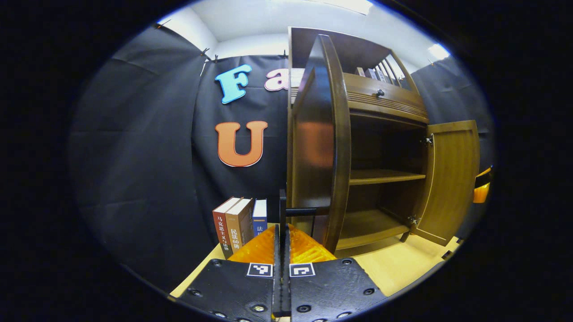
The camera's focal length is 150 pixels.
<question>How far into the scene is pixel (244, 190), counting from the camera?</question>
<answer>Around 33.0 inches.</answer>
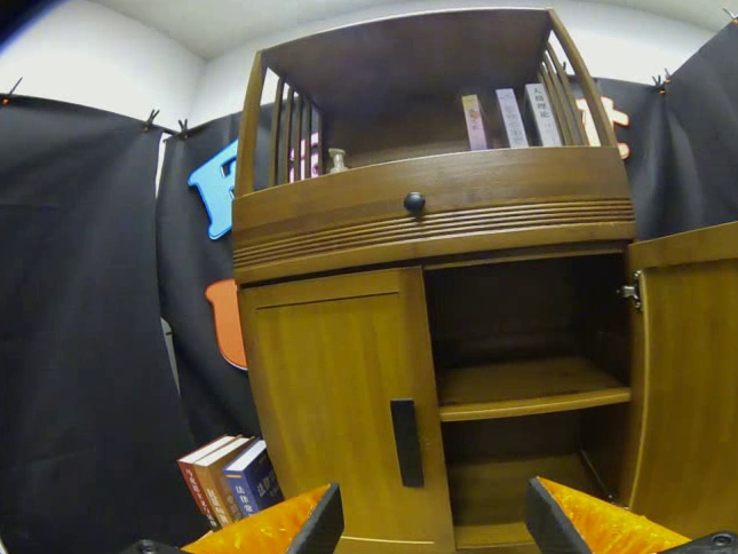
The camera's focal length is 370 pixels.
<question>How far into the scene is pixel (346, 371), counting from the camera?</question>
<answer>Around 18.7 inches.</answer>
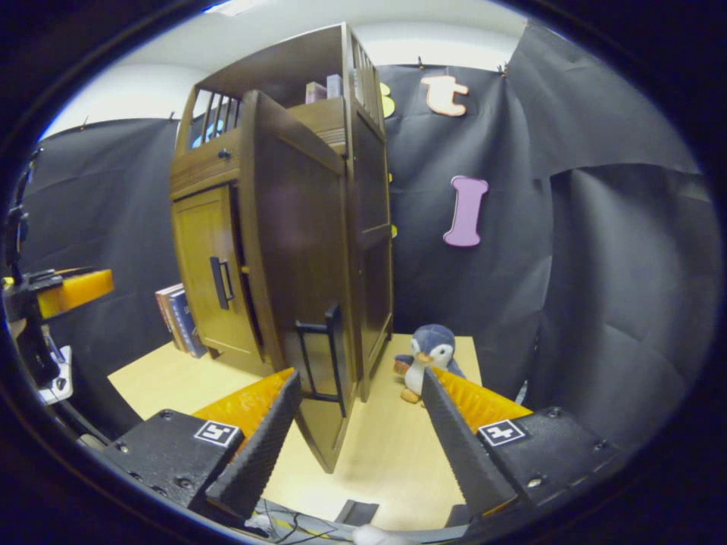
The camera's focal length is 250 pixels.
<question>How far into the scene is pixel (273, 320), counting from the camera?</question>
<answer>Around 6.1 inches.</answer>
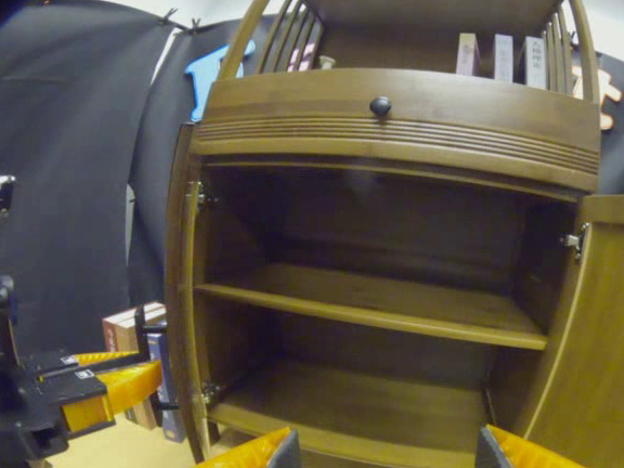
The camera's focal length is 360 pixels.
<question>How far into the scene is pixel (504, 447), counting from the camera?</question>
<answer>Around 3.6 inches.</answer>
